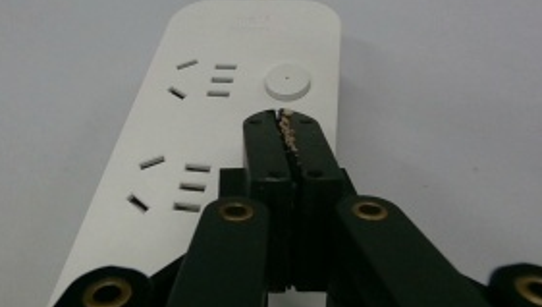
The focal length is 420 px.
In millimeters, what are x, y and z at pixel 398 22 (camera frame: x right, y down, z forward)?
(62, -64, 208)

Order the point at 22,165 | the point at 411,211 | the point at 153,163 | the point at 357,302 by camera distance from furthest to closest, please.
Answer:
the point at 22,165 > the point at 411,211 > the point at 153,163 > the point at 357,302

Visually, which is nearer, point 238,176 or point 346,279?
point 346,279

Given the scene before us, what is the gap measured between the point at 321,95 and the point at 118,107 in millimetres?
96

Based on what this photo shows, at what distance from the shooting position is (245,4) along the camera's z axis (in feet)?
0.55

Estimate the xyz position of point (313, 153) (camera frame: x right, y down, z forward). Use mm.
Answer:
(9, 0, 88)

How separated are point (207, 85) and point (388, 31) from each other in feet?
0.35

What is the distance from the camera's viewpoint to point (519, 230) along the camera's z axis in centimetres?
13.8

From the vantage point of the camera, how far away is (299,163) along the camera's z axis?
84 mm

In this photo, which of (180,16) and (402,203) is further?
(180,16)

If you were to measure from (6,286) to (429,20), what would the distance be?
0.690 feet

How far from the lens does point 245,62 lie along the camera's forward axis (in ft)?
0.48

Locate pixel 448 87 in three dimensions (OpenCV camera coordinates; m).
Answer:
(0.073, -0.027, 0.178)

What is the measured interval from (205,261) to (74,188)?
0.379 feet

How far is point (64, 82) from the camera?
0.20 metres

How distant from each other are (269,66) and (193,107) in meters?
0.03

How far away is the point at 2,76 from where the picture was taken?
0.20 m

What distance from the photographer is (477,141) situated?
161 millimetres

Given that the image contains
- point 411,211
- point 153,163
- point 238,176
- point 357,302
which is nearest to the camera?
point 357,302

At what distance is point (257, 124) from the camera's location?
0.333 ft

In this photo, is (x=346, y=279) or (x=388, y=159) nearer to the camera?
(x=346, y=279)

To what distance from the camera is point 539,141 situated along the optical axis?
15.9cm

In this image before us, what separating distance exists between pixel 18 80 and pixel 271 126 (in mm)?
162
